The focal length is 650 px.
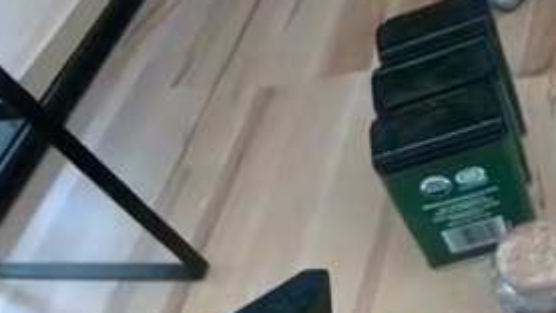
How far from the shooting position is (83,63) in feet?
2.039

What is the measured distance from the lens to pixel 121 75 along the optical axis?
599mm

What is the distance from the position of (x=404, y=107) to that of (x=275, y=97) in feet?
0.661

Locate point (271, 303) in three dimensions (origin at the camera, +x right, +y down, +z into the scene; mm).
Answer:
(-1, 21, 91)

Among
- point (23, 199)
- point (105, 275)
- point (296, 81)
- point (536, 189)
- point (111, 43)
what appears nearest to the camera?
point (536, 189)

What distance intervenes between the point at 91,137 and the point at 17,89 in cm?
25.5

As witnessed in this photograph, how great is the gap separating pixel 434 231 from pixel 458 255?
0.023m

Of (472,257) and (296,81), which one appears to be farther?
(296,81)

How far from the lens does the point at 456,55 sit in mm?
285

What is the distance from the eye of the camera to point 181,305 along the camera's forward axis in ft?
1.250

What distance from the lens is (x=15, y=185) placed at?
21.56 inches

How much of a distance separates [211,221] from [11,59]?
147 millimetres

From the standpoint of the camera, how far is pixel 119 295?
0.413 metres

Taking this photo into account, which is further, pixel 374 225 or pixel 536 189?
pixel 374 225

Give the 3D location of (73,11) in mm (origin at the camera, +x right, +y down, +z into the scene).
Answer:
(-93, -68, 335)

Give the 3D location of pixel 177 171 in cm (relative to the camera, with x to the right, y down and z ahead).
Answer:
(-6.6, 1.1, 46.8)

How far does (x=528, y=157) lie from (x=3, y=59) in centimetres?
26.0

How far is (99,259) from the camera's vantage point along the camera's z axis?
44.5 centimetres

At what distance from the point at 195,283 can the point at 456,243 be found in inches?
6.40

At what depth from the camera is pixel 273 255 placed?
1.221ft

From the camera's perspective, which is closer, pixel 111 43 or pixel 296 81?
pixel 296 81

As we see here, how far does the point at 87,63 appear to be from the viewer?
24.61 inches

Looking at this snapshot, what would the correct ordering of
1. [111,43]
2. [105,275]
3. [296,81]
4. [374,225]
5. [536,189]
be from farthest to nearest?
1. [111,43]
2. [296,81]
3. [105,275]
4. [374,225]
5. [536,189]
